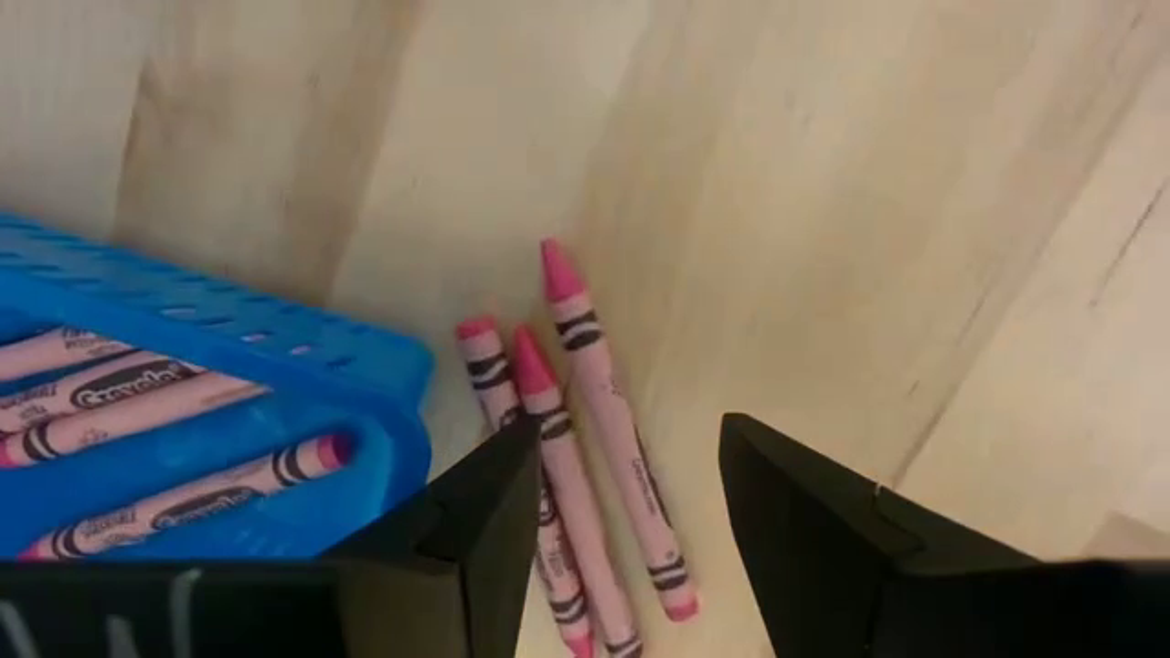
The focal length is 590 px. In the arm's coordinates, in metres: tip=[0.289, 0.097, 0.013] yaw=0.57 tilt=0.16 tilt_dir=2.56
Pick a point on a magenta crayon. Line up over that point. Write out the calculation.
Magenta crayon: pixel (571, 485)
Spot straight below the gripper: (636, 395)
Offset right in the image ≈ -0.014 m
Offset up in the image ≈ -0.020 m
Image right, in the arm's axes = (cos(yaw), sin(yaw)) = (cos(0.57), sin(0.57)) = (0.842, 0.540)
Image up, in the arm's axes = (-sin(yaw), cos(yaw)) = (-0.540, 0.842)
Move = offset right · image right + offset up · image up = -0.014 · (0.842, 0.540) + (-0.020) · (-0.540, 0.842) = (-0.001, -0.024) m
New position = tip + move = (0.289, 0.097) + (-0.001, -0.024) = (0.288, 0.073) m
Length of the move = √((-0.001)² + (-0.024)²) = 0.024 m
Lined up before moving (within 0.02 m)? 0.024 ≥ 0.02, so no
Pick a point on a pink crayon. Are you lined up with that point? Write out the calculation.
Pink crayon: pixel (578, 328)
Spot straight below the gripper: (636, 395)
Offset right in the image ≈ -0.013 m
Offset up in the image ≈ 0.015 m
Image right, in the arm's axes = (cos(yaw), sin(yaw)) = (cos(0.57), sin(0.57)) = (0.842, 0.540)
Image up, in the arm's axes = (-sin(yaw), cos(yaw)) = (-0.540, 0.842)
Move = offset right · image right + offset up · image up = -0.013 · (0.842, 0.540) + 0.015 · (-0.540, 0.842) = (-0.019, 0.006) m
New position = tip + move = (0.289, 0.097) + (-0.019, 0.006) = (0.270, 0.103) m
Length of the move = √((-0.019)² + 0.006²) = 0.01992 m
Lined up (within 0.02 m)? 0.01992 < 0.02, so yes
